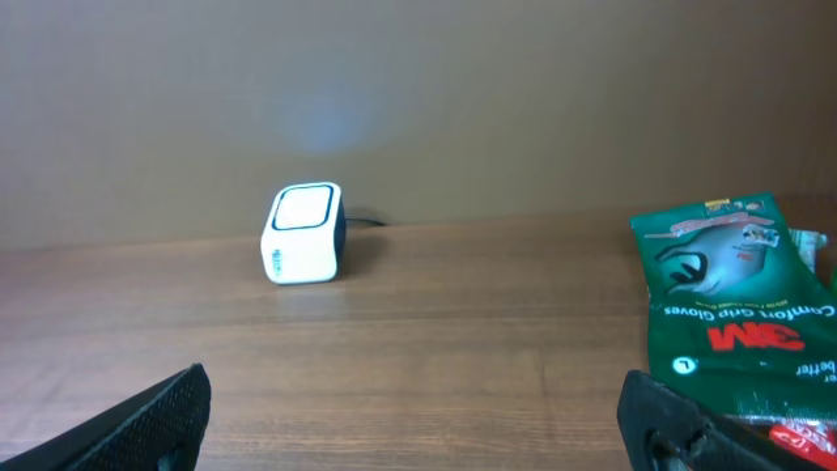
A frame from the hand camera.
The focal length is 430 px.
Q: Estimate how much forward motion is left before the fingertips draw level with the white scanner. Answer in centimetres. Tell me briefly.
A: Approximately 38.2 cm.
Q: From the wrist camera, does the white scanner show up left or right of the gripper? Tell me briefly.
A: left
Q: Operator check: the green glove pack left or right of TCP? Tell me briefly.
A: Right for the green glove pack.
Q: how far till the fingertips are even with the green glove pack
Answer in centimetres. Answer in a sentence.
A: The green glove pack is 23.1 cm ahead.
